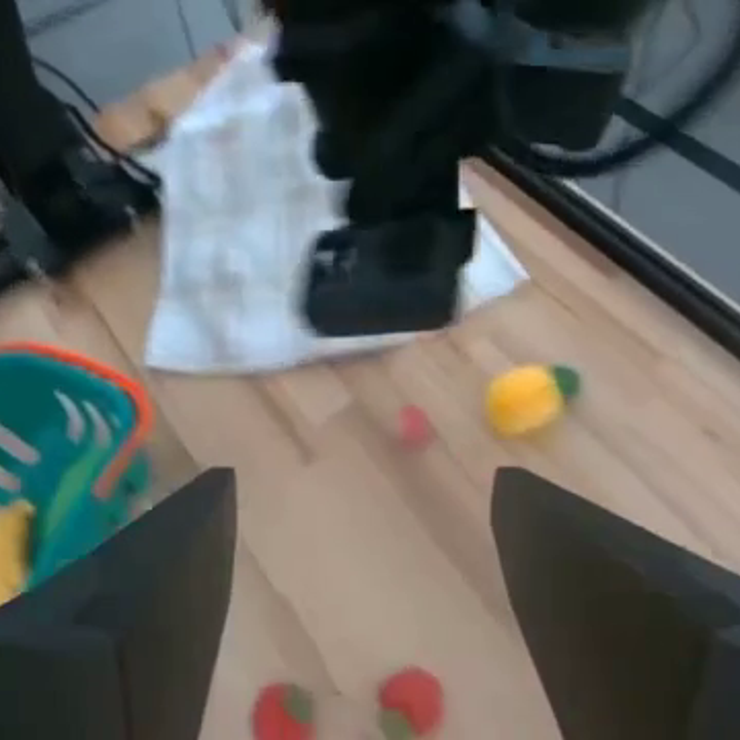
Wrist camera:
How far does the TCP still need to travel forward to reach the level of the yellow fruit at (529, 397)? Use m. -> 0.345
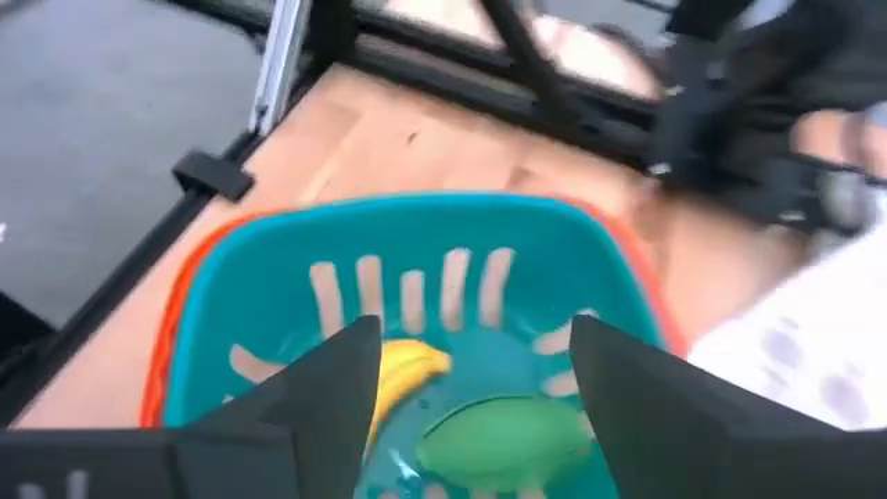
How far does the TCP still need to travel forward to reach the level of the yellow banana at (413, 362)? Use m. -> 0.121
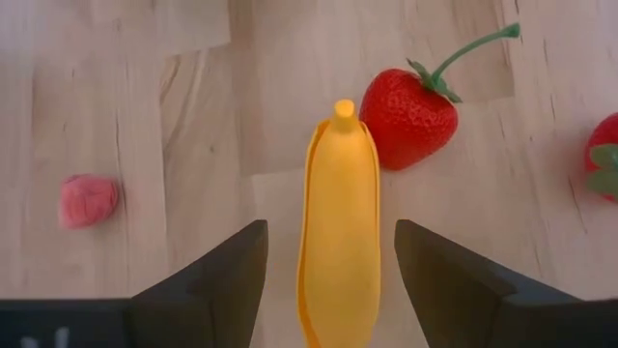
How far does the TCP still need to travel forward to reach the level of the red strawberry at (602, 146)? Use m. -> 0.016
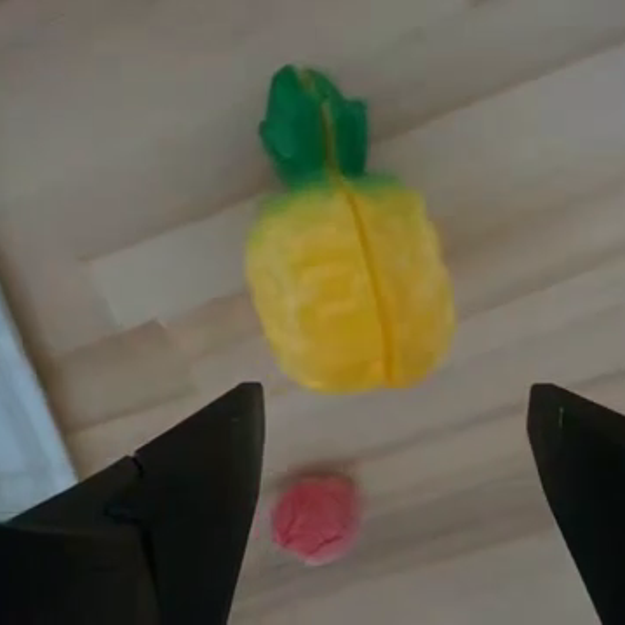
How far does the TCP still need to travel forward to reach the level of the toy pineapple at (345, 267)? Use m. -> 0.023
